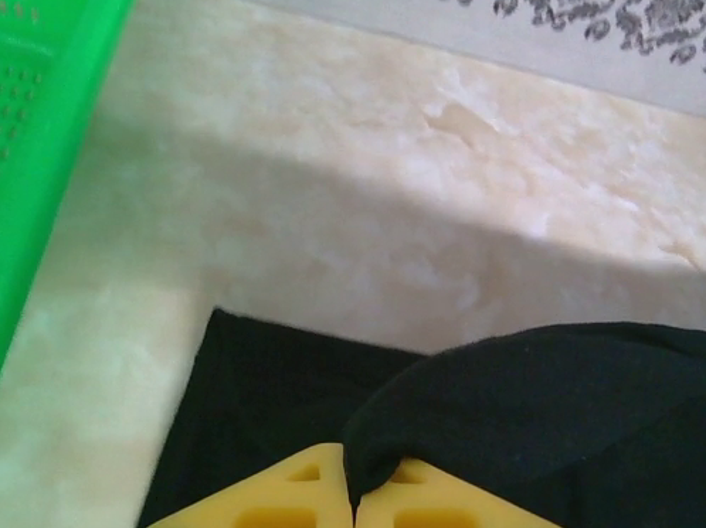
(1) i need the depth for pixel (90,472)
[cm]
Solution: Its depth is about 21.7cm.
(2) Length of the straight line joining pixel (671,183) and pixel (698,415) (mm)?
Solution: Approximately 153mm.
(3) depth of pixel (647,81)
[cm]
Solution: About 36.4cm.
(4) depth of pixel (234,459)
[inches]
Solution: Approximately 9.0in.
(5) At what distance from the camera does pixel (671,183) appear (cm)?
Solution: That's 35.6cm.
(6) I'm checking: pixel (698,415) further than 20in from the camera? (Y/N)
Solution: N
